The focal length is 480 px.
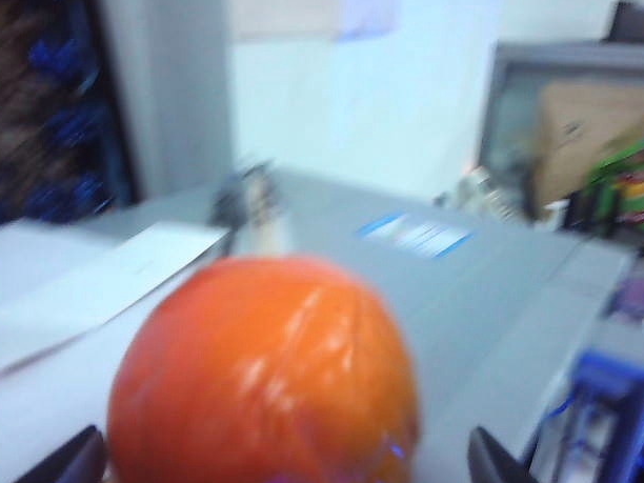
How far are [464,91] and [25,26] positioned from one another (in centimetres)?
68.9

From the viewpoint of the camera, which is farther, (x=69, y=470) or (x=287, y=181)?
(x=287, y=181)

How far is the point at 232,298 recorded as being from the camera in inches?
3.87

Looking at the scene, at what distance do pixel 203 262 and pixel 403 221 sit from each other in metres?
0.151

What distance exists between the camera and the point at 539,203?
944mm

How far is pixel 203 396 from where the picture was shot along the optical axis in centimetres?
8.4

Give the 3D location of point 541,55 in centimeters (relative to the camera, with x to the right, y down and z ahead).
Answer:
(46.2, -39.2, 100.3)

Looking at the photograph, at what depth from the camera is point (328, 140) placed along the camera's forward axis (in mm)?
663

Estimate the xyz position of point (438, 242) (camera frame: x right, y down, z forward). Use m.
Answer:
(0.077, 0.001, 0.315)

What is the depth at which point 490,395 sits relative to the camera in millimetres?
185

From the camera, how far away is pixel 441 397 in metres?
0.184

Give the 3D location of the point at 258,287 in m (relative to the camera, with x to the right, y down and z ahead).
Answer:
(-0.013, 0.010, 0.101)

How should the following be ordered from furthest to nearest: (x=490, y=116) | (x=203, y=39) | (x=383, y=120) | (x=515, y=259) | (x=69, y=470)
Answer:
(x=490, y=116)
(x=383, y=120)
(x=203, y=39)
(x=515, y=259)
(x=69, y=470)

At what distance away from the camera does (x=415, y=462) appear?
0.156m

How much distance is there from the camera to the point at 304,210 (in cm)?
36.8

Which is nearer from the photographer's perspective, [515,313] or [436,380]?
[436,380]

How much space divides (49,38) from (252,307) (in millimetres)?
514

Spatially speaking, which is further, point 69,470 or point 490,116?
point 490,116

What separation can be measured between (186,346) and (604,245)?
1.026 feet

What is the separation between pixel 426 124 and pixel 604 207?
32.6cm

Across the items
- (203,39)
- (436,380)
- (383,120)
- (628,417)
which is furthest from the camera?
(383,120)

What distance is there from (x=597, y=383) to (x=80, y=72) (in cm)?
53.1

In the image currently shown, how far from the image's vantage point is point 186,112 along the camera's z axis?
1.999 feet
